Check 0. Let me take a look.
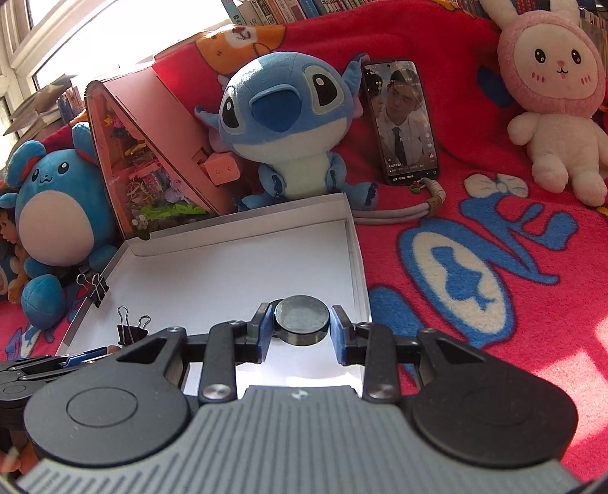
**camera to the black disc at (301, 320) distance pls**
14.1 cm

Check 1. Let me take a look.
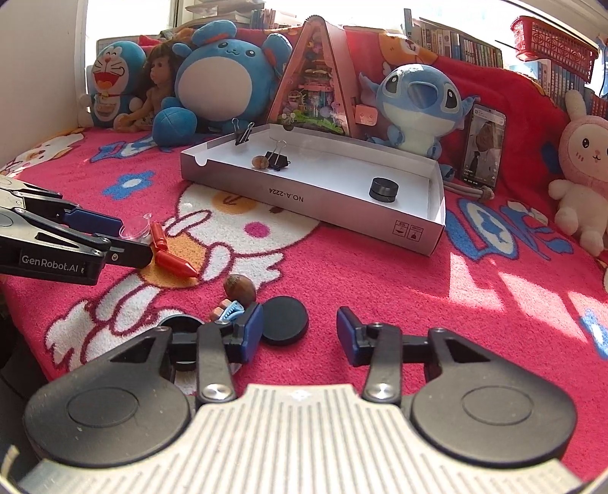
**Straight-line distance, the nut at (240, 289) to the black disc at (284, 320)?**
3.5 cm

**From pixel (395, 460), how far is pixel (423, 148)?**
45.9 cm

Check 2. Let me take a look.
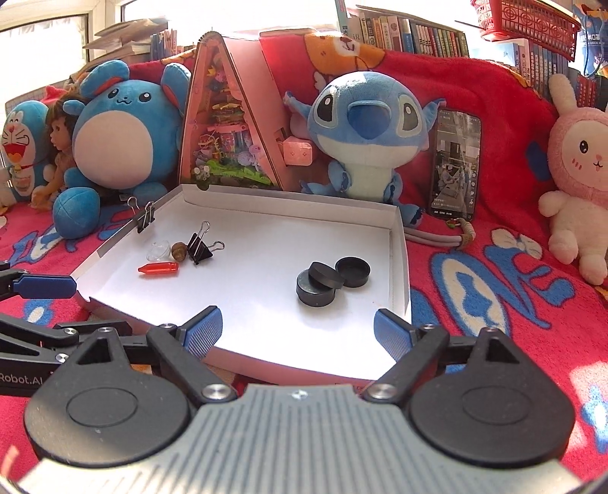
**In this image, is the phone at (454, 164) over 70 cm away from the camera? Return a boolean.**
false

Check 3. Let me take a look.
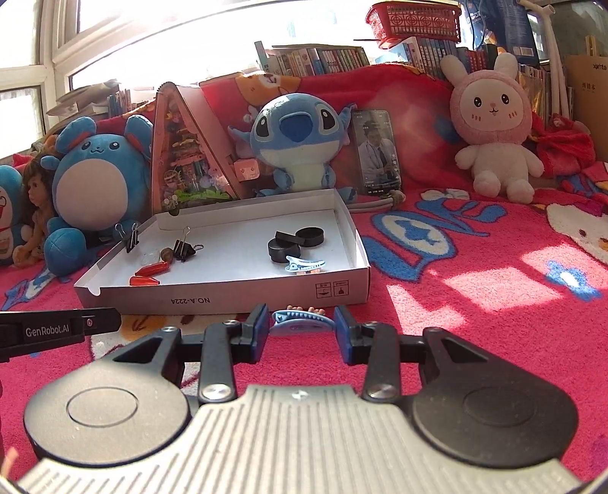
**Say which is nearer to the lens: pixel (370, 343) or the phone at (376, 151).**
pixel (370, 343)

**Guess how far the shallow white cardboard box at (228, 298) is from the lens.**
22.6 cm

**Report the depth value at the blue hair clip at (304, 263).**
27.4 cm

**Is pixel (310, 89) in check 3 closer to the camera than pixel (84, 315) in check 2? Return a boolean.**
false

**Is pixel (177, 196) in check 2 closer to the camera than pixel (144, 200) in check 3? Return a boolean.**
true

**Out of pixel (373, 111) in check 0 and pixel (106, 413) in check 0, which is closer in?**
pixel (106, 413) in check 0

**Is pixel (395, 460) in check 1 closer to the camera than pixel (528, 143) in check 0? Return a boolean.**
true

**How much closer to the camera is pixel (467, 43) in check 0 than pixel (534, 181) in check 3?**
11.7 cm

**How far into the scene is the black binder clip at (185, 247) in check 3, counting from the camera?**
33.3 cm

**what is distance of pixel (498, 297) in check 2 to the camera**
23.7 cm

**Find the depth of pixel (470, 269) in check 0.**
20.7 cm

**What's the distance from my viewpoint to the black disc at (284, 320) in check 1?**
17.1 cm

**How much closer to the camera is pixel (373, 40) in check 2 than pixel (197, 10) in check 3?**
16.2 cm

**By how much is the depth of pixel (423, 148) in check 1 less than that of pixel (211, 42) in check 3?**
20.3 cm

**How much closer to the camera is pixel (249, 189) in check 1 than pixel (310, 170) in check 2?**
7.9 cm

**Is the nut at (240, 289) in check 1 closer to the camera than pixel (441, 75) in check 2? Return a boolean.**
true

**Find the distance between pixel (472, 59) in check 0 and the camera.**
27.7 cm

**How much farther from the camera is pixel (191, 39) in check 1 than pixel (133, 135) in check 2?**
9.6 cm

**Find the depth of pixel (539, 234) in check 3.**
27.2 cm

